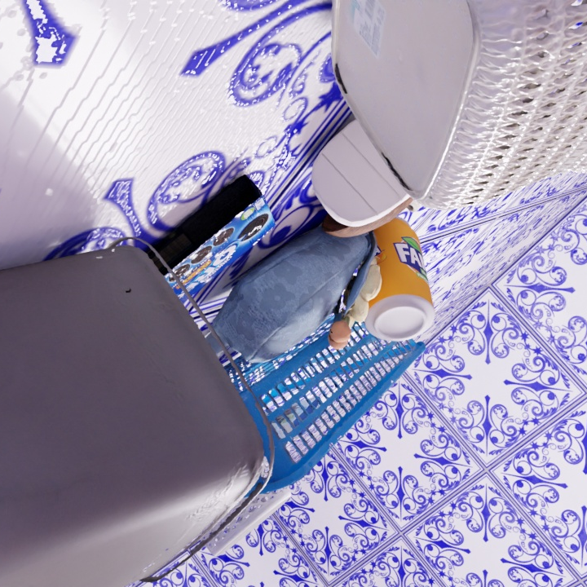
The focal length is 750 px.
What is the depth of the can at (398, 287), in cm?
87.0
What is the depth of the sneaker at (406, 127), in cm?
64.5
